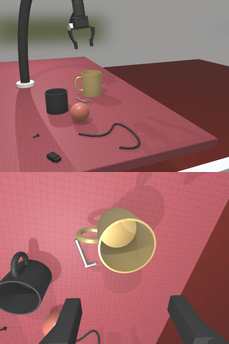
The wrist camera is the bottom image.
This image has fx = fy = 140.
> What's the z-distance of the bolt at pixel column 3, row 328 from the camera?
~37.6 centimeters
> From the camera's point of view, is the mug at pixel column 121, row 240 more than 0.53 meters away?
No
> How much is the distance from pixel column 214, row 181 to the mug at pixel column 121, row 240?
~22.2 centimeters
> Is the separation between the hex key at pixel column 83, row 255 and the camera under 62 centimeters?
Yes
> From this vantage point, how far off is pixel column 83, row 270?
~33.4 centimeters
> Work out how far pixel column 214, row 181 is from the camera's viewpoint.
~27.8 centimeters
